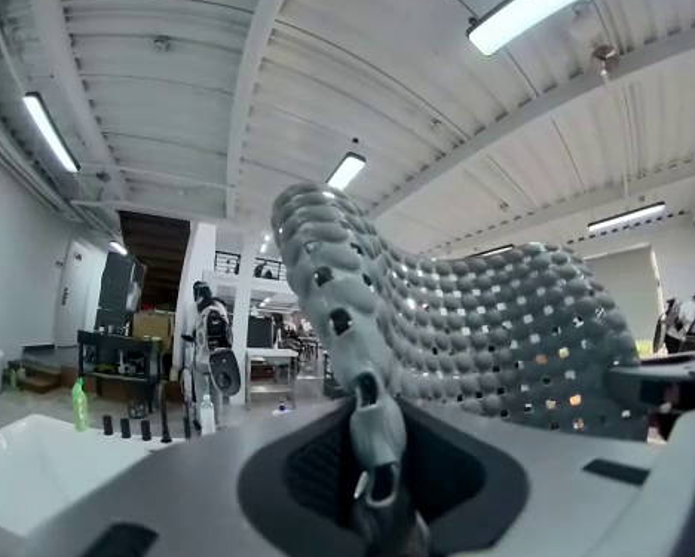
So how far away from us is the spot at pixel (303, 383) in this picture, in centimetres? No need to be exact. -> 351 centimetres
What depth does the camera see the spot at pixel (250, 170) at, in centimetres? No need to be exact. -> 242 centimetres
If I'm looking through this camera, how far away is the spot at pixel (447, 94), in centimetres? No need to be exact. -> 134 centimetres
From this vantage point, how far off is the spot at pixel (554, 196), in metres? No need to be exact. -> 2.18 metres
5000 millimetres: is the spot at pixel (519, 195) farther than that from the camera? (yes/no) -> no
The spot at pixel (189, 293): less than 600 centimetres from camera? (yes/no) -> yes
